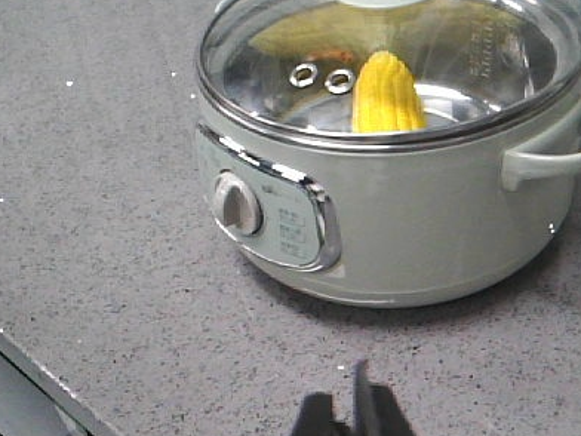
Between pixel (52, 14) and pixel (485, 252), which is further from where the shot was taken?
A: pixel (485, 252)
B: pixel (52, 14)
B
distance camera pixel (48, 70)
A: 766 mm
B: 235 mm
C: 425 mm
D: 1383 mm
A
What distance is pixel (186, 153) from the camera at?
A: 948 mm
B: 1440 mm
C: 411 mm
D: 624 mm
D
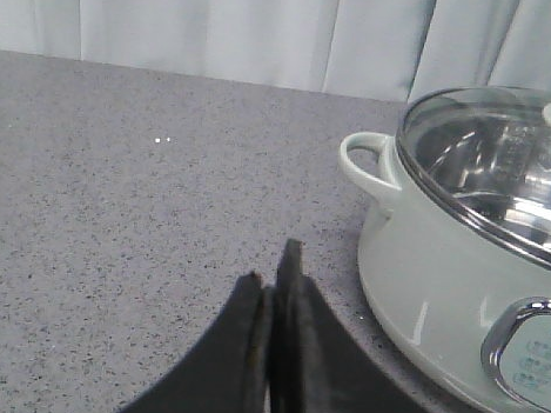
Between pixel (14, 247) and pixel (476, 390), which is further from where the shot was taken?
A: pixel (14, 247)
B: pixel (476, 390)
A
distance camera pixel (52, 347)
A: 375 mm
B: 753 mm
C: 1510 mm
A
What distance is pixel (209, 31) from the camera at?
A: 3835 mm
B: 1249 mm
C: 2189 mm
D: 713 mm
D
